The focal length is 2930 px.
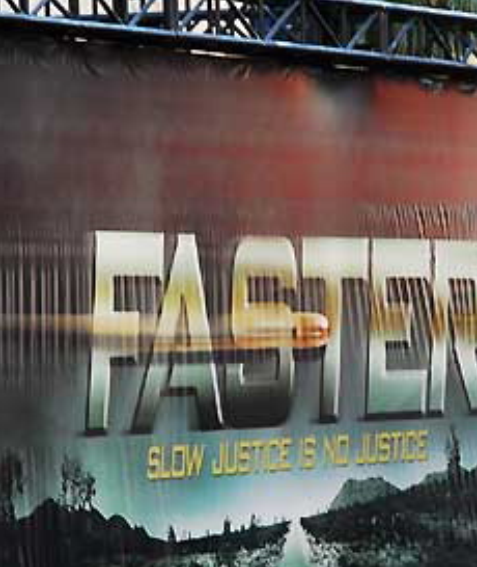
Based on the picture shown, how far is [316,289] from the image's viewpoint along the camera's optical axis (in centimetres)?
1663

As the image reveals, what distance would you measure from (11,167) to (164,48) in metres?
1.39

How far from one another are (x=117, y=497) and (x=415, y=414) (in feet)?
9.29

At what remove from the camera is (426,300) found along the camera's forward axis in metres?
17.6

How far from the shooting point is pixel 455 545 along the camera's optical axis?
1774 centimetres

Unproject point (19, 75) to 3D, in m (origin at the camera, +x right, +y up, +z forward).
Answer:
(-1.09, 1.04, 14.62)

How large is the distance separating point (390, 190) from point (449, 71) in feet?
3.23

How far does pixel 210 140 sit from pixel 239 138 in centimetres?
26

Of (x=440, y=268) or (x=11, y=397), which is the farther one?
(x=440, y=268)

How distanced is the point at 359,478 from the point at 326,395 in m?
0.60

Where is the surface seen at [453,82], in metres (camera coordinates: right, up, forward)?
(1.31, 1.23, 17.87)

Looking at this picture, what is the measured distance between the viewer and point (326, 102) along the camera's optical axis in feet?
55.0

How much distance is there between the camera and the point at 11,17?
1438 cm

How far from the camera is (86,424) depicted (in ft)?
49.3

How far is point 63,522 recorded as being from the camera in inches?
583

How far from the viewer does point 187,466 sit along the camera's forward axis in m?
15.6

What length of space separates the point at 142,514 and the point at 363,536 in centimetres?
207

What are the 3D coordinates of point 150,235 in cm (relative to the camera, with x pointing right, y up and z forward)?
(-46, 25, 1543)

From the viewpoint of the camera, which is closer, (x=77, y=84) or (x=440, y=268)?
(x=77, y=84)

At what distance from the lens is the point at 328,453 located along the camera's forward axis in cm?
1671
